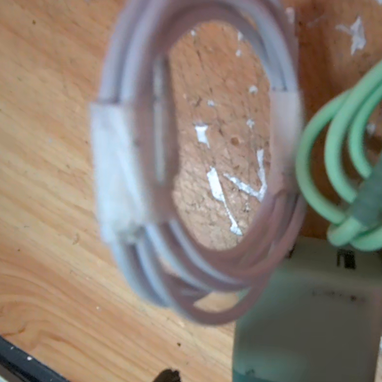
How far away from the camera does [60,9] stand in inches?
4.75

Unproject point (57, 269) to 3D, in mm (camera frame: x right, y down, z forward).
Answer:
(-50, 30, 152)

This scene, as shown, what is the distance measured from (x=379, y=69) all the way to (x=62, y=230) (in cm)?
12.6

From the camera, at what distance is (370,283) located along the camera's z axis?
0.07 meters

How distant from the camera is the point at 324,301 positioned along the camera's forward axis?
0.08 meters

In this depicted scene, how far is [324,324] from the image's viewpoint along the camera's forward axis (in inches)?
3.18

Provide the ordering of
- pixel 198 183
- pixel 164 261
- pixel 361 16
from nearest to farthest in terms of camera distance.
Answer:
pixel 164 261 → pixel 361 16 → pixel 198 183

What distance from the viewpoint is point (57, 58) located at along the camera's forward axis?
0.13 metres

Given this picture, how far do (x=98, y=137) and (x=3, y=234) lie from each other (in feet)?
0.41

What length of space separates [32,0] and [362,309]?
0.13m

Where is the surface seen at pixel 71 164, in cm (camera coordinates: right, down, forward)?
(-4.0, -0.9, 13.5)

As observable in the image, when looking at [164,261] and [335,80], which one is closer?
[164,261]

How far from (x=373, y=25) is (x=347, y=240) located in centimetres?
5.7

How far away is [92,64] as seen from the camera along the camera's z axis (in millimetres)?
121

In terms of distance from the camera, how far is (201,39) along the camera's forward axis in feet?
0.34

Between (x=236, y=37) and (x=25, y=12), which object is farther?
(x=25, y=12)

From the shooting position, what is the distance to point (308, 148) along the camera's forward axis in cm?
7.1
